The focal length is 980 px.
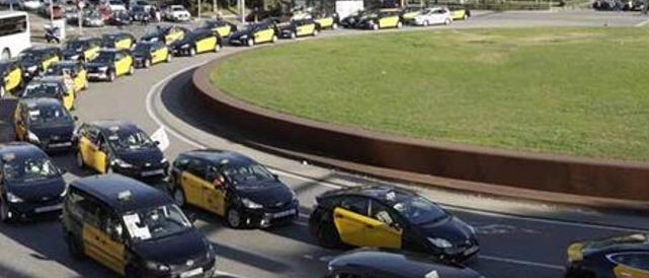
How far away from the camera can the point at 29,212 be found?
22916 millimetres

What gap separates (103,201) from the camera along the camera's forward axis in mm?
19158

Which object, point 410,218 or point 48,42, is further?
point 48,42

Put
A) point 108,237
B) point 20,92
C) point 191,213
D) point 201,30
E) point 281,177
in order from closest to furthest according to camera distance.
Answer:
point 108,237
point 191,213
point 281,177
point 20,92
point 201,30

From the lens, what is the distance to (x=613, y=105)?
113 ft

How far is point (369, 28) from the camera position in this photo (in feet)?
255

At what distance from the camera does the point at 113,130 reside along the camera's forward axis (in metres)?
28.3

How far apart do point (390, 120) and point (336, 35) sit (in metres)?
41.2

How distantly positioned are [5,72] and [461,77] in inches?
824

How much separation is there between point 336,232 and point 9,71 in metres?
31.1

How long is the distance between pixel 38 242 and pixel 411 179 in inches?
385

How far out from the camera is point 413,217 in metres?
19.4

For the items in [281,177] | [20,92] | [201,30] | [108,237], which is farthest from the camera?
[201,30]

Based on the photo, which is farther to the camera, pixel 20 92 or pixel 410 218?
pixel 20 92

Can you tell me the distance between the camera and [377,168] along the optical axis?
27.7 metres

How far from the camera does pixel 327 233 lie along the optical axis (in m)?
20.4

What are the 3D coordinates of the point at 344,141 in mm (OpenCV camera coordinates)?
(607, 74, 28752)

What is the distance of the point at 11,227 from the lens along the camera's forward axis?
75.6 feet

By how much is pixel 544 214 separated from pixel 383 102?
13355mm

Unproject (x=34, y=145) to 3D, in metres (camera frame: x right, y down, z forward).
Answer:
(-8.11, 0.19, 28.60)

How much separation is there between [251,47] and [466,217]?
144 feet

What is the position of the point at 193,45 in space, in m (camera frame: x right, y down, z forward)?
(-8.04, -5.82, 62.02)
